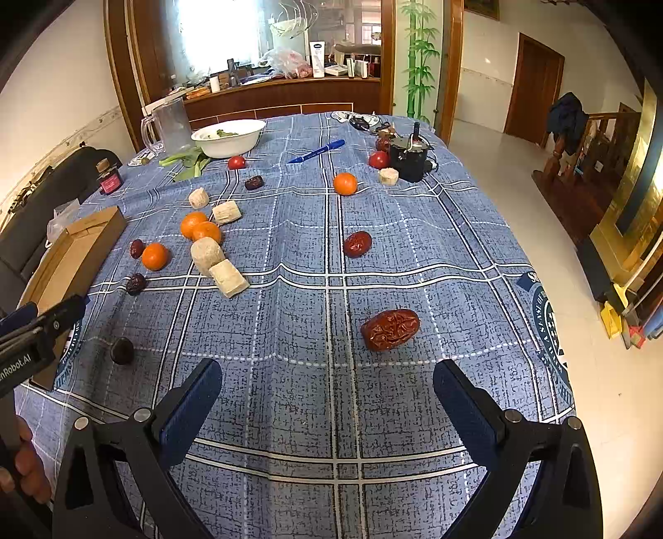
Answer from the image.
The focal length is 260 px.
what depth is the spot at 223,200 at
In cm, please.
32.8cm.
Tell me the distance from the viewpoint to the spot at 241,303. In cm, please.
21.9cm.
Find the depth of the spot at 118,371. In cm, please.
17.3cm.
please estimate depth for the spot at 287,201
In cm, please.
30.7cm.
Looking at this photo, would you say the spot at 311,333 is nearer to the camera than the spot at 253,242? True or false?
True.
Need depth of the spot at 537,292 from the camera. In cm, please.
18.8cm.
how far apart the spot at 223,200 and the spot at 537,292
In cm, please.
40.3cm.
